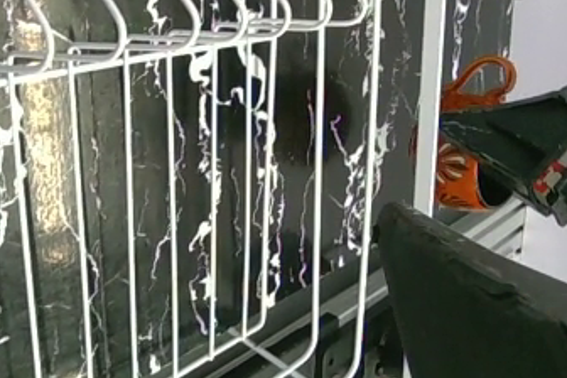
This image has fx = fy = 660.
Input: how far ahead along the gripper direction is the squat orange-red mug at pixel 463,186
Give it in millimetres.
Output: 174 millimetres
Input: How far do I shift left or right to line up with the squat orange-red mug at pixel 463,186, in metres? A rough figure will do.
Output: 0.18 metres to the right
